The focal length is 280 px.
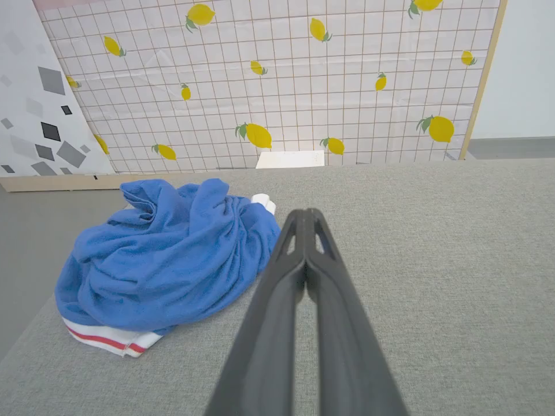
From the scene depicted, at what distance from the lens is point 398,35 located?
68.7 cm

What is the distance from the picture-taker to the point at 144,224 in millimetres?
268

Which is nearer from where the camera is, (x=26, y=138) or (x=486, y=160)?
(x=486, y=160)

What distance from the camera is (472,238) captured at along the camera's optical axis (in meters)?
0.276

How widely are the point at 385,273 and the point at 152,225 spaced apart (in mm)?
216

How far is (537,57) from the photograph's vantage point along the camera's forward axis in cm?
82.0

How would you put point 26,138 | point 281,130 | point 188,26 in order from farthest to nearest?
point 26,138 > point 281,130 > point 188,26

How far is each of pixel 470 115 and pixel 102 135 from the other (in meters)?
1.152

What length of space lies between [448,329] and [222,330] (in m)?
0.180

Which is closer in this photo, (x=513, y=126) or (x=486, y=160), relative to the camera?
(x=486, y=160)

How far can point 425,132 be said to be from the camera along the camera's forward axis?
2.723 ft

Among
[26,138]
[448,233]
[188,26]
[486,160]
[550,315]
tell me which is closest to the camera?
[550,315]

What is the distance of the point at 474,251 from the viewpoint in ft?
0.862

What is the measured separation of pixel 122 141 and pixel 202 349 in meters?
0.930

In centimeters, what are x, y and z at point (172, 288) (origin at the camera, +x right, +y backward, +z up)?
(-7.9, -22.4, -6.1)

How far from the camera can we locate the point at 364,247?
285 millimetres

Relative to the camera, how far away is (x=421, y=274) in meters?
0.251

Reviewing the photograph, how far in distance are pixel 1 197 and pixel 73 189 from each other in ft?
1.168

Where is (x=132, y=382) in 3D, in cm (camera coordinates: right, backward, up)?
(-11.1, -22.5, -13.4)

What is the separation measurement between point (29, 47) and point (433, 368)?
1.174 metres

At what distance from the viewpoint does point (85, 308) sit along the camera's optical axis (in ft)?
0.785

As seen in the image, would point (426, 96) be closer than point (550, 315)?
No

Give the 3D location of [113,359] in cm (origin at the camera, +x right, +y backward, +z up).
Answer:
(-13.5, -24.3, -12.5)
